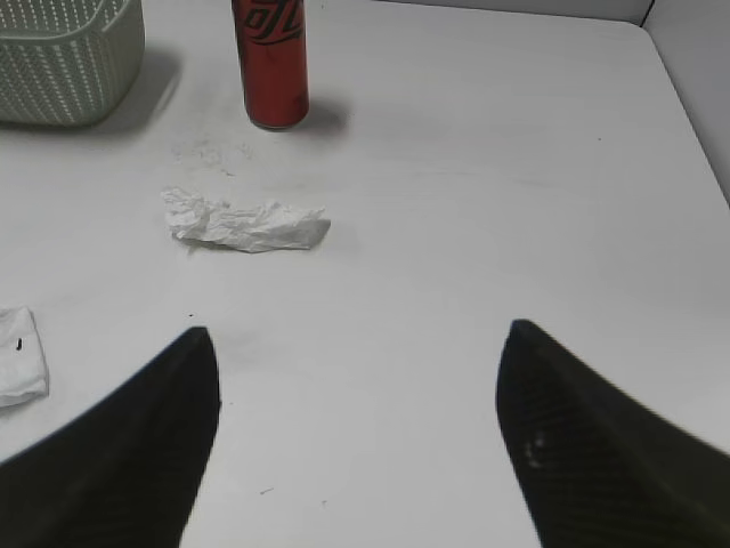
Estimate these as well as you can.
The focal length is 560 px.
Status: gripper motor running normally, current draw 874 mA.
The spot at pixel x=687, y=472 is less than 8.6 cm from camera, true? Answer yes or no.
yes

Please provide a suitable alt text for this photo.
A white table holds a red can, crumpled white tissues and part of a grey basket, with two dark gripper fingers in the foreground.

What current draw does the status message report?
The status message reports a current draw of 874 mA.

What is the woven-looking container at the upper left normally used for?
It is normally used for holding or storing small items.

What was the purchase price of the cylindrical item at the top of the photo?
The photo does not show its price, so I cannot tell.

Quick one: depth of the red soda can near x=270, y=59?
42.5 cm

